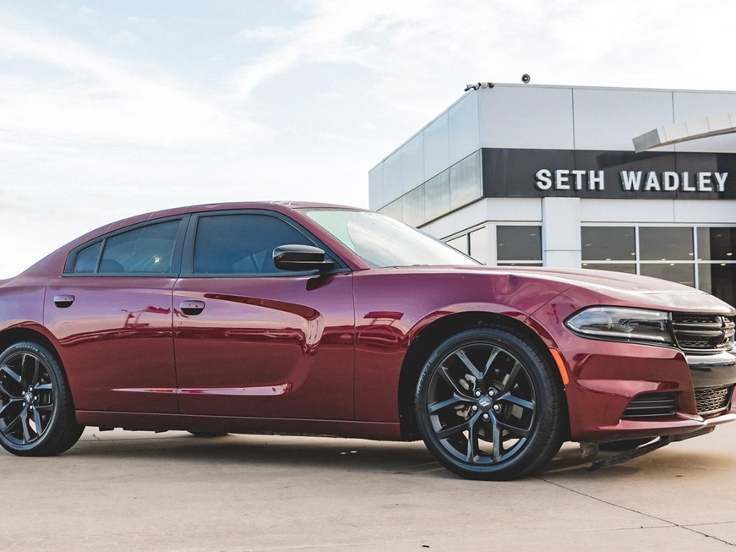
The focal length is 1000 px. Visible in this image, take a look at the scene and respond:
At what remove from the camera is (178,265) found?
19.5ft

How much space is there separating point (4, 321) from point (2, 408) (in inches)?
22.2

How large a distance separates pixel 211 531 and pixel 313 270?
6.27ft

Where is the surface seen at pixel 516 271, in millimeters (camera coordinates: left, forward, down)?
(-745, 5025, -21)

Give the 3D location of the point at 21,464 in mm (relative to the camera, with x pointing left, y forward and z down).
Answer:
(2052, 5864, 1116)

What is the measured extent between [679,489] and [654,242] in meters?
21.8

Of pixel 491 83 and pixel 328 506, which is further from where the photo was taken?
pixel 491 83

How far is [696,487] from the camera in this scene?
468 centimetres

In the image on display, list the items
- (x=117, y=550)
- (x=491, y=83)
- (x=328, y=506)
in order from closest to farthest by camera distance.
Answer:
(x=117, y=550), (x=328, y=506), (x=491, y=83)

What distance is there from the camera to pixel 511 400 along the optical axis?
4793mm

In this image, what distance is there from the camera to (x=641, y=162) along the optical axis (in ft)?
82.7

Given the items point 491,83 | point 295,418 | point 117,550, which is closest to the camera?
point 117,550

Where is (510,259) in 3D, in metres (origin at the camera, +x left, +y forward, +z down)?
(-3.48, 24.43, -0.41)

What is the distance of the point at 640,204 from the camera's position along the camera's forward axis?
25.4 meters

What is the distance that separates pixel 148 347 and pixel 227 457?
839mm

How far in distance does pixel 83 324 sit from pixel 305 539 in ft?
9.94

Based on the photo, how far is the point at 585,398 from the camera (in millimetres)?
4660

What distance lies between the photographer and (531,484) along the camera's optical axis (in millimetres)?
4734

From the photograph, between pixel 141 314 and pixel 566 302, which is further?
pixel 141 314

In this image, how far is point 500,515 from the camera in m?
4.01

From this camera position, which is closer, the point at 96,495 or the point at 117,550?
the point at 117,550

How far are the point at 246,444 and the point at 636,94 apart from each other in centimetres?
2059

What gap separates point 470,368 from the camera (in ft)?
16.0
